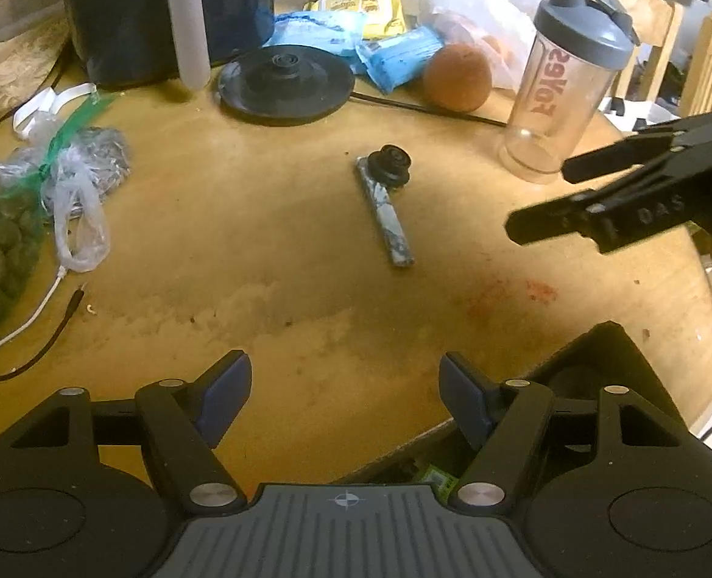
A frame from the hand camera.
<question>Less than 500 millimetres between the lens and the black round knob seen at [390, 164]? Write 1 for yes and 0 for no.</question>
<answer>1</answer>
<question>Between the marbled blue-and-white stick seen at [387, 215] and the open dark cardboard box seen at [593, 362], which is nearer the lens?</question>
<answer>Of the marbled blue-and-white stick seen at [387, 215] and the open dark cardboard box seen at [593, 362], the one nearer the lens is the open dark cardboard box.</answer>
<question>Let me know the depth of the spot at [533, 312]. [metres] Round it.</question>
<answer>The camera is separated from the spot at [533, 312] by 0.35 metres.</answer>
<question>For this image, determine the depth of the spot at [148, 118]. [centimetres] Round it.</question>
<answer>The estimated depth of the spot at [148, 118] from the camera is 42 centimetres.</answer>
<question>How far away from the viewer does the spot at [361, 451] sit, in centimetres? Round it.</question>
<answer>The range from the camera to the spot at [361, 451] is 28 centimetres.</answer>
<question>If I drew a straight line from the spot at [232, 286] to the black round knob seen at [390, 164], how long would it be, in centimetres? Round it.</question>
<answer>The black round knob seen at [390, 164] lies at a distance from the spot at [232, 286] of about 17 centimetres.</answer>
